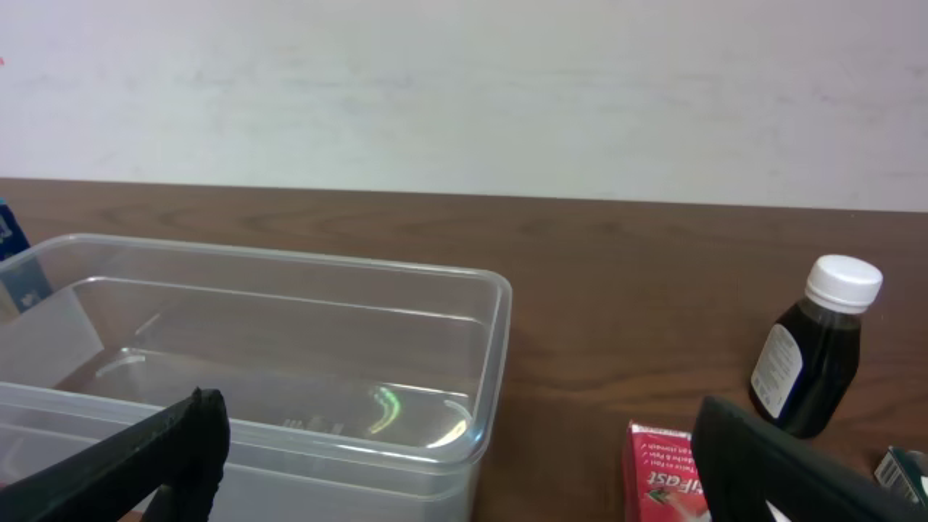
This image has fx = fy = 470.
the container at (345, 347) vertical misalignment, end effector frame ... down 120 mm
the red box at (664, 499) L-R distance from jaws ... right 97 mm
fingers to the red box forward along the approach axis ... 84 mm
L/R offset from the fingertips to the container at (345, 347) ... left 80 mm
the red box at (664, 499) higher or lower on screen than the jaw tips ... lower
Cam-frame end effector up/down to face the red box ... down
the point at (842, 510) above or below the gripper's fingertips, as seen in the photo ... below
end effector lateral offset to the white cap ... right 202 mm
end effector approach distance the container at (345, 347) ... 200 mm
